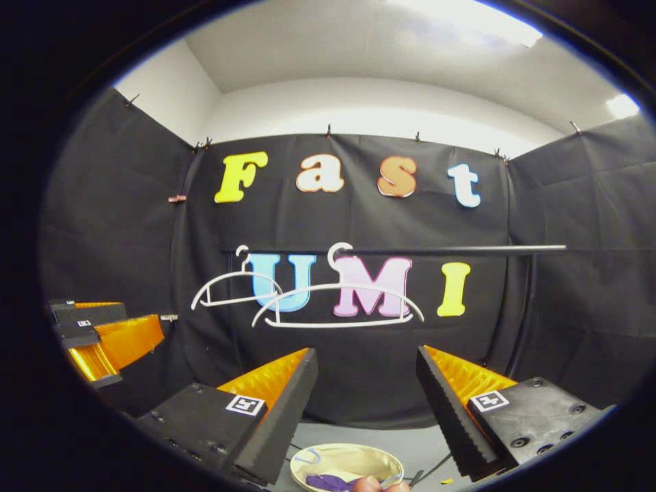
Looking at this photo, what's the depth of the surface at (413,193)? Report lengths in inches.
Approx. 39.4 in

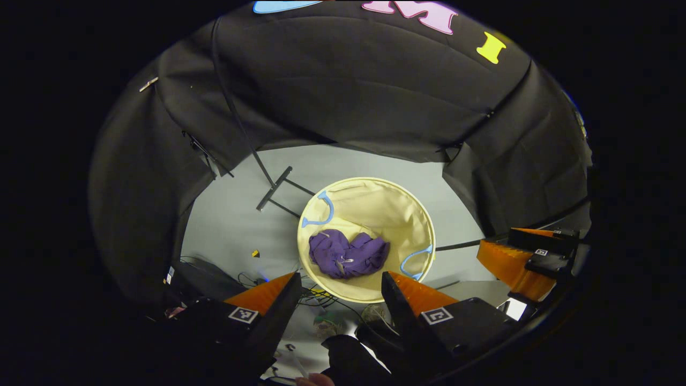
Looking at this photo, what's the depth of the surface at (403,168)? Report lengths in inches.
Approx. 44.5 in

